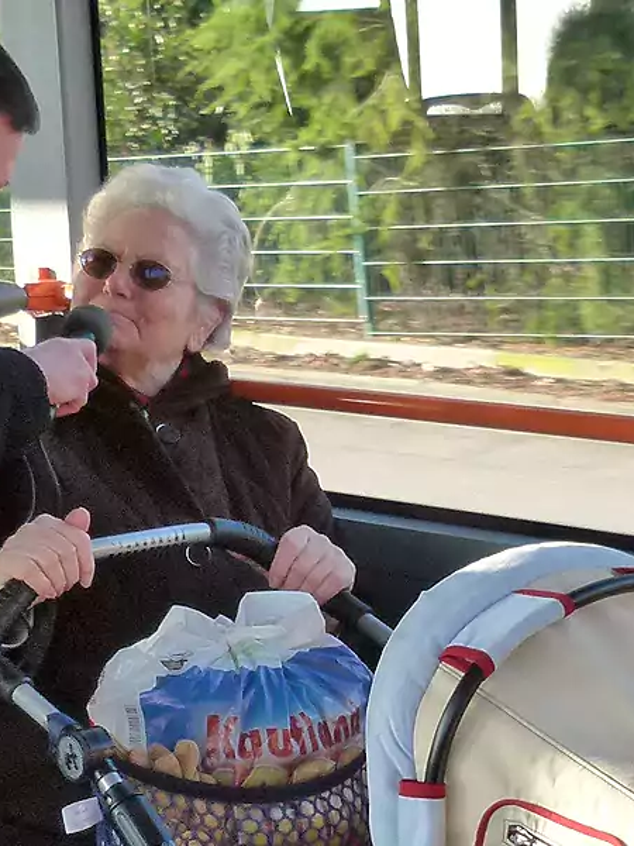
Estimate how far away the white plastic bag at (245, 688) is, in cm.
179.5
